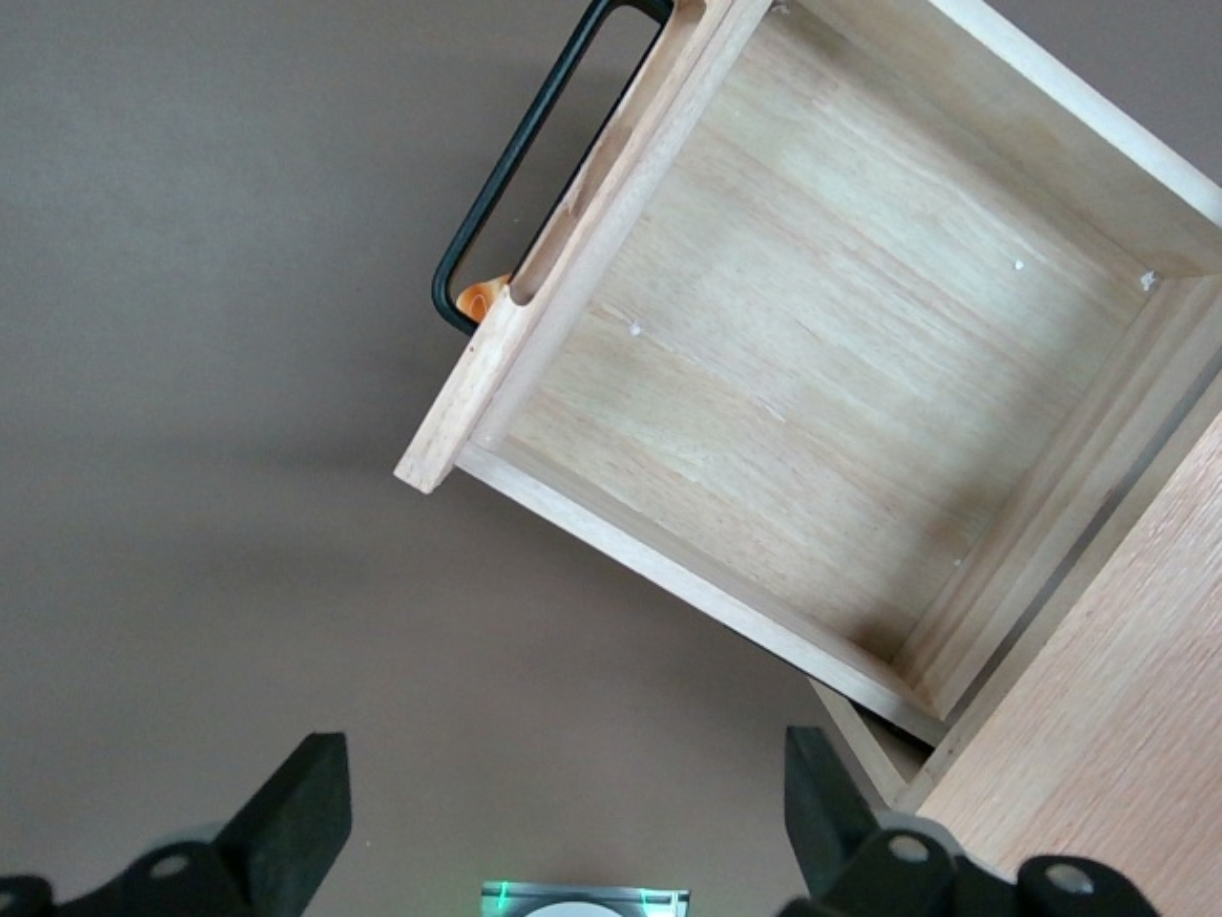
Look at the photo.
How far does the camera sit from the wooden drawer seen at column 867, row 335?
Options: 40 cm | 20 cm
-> 40 cm
